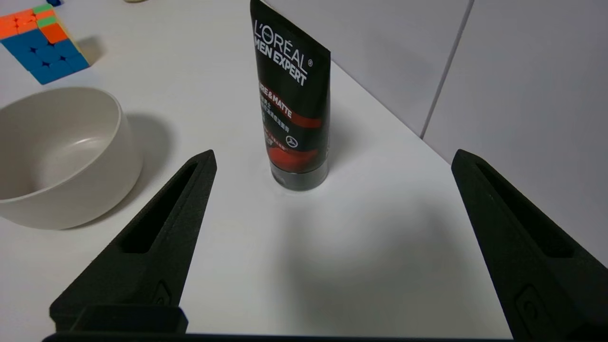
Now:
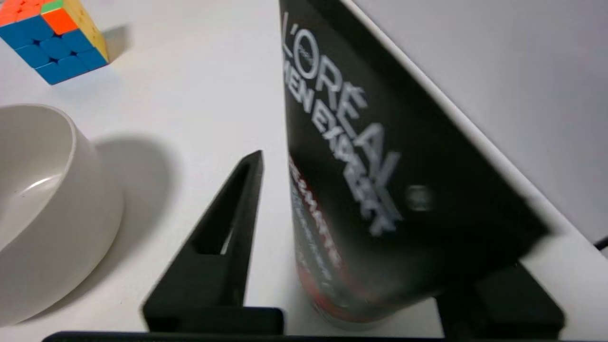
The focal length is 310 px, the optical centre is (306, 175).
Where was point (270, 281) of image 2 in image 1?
[249, 181]
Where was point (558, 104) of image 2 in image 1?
[392, 63]
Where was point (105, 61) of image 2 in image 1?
[88, 64]
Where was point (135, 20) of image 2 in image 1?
[102, 31]
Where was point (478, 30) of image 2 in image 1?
[352, 27]
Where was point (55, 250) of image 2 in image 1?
[118, 166]
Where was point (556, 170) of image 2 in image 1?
[398, 100]
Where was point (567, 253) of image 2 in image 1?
[408, 143]
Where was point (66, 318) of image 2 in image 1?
[119, 219]
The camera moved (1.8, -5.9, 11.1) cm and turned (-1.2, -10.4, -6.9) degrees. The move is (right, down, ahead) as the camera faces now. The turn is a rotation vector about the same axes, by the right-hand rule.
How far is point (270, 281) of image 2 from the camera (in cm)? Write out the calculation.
In image 1: (249, 181)
Lens distortion: small
Corrected for the turn = (249, 181) rotated by (1.2, 10.4, 6.9) degrees = (306, 171)
Parallax in y = 171 - 281 = -110 px
Pixels from centre = 171 - 175 = -4 px
Depth = (focal length * move down - pixels from centre * move ahead) / parallax = (310 * (-5.9) - (-4) * 11.1) / (-110) = (-1829 - (-44.4)) / (-110) = -1784.6 / (-110) = 16.2 cm
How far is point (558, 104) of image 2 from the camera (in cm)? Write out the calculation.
In image 1: (392, 63)
Lens distortion: small
Corrected for the turn = (392, 63) rotated by (1.2, 10.4, 6.9) degrees = (472, 62)
Parallax in x = 472 - 558 = -86 px
Pixels from centre = 472 - 306 = 166 px
Depth = (focal length * move right - pixels from centre * move ahead) / parallax = (310 * 1.8 - 166 * 11.1) / (-86) = (558 - 1842.6) / (-86) = -1284.6 / (-86) = 14.9 cm
